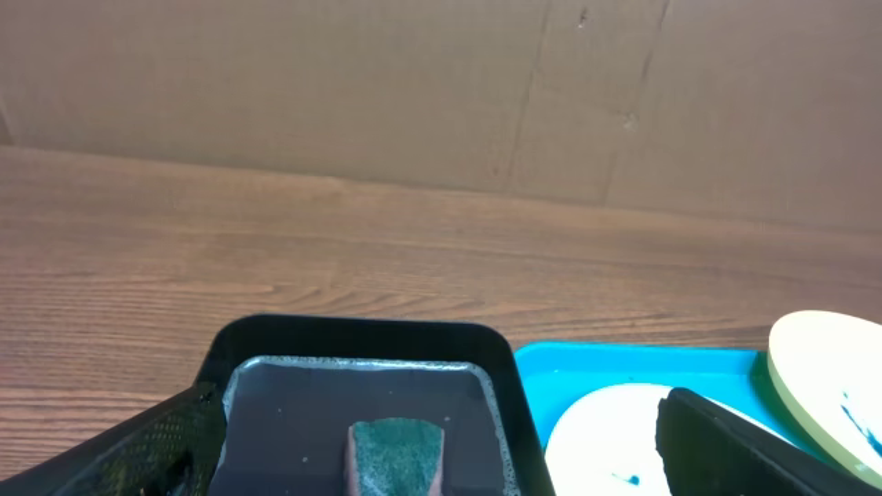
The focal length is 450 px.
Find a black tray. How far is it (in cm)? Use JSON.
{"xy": [360, 338], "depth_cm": 29.9}
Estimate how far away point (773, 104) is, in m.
0.589
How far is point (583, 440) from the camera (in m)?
0.268
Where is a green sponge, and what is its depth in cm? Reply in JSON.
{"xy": [396, 455], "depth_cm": 22.8}
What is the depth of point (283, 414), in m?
0.266
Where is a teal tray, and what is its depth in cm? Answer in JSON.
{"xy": [620, 372], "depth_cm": 34.2}
